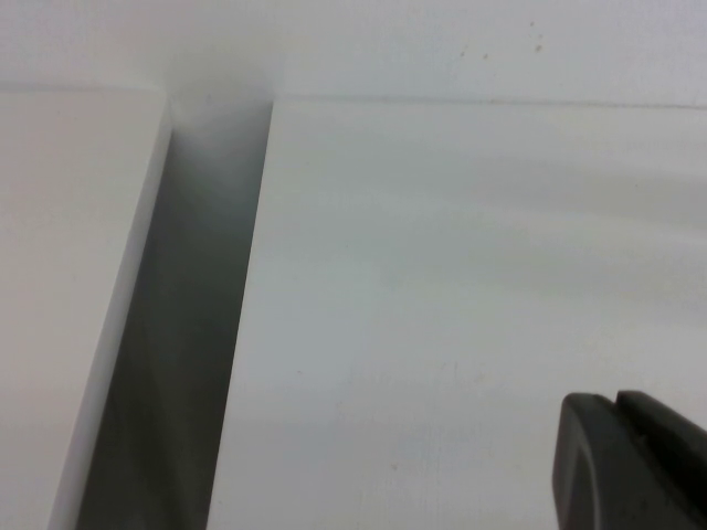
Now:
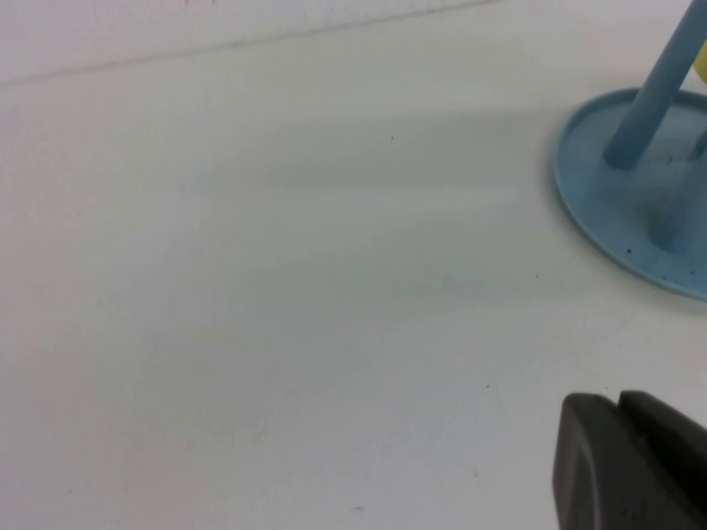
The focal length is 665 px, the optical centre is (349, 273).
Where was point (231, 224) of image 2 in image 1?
[468, 211]
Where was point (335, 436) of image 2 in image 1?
[551, 393]
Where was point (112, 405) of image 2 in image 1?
[338, 313]
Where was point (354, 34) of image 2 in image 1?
[604, 102]
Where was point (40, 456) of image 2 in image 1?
[268, 333]
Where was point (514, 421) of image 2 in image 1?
out of view
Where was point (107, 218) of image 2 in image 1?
[358, 185]
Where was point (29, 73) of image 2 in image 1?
[317, 78]
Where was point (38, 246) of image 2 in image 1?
[297, 192]
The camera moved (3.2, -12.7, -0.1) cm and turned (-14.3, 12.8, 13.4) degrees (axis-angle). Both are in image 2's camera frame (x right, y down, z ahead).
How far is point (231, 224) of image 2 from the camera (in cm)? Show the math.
Same point in image 1: (468, 211)
Lens distortion: small
Without the rotation = (468, 211) rotated by (14.3, -12.8, -13.4) degrees = (283, 29)
Shift in y = 29 - 224 = -195 px
Pixels from centre = 29 - 273 = -244 px
Depth = (focal length · move down - pixels from centre · move ahead) / shift = (665 · (-12.7) - (-244) · (-0.1)) / (-195) = (-8445.5 - 24.4) / (-195) = -8469.9 / (-195) = 43.4 cm
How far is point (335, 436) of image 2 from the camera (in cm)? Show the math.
Same point in image 1: (551, 393)
Lens distortion: small
Without the rotation = (551, 393) rotated by (14.3, -12.8, -13.4) degrees = (398, 194)
Shift in y = 194 - 436 = -242 px
Pixels from centre = 194 - 273 = -79 px
Depth = (focal length · move down - pixels from centre · move ahead) / shift = (665 · (-12.7) - (-79) · (-0.1)) / (-242) = (-8445.5 - 7.9) / (-242) = -8453.4 / (-242) = 34.9 cm
